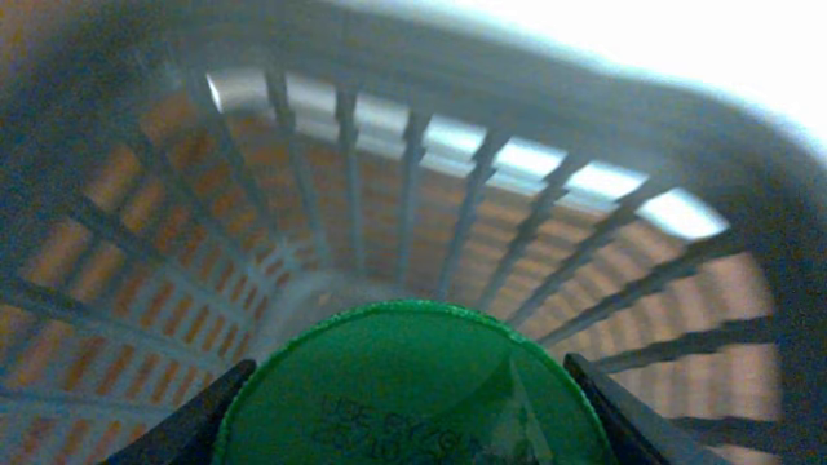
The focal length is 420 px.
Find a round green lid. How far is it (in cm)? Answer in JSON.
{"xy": [414, 375], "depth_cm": 7.0}
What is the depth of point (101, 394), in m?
0.198
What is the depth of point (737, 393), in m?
0.152
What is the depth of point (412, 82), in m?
0.169
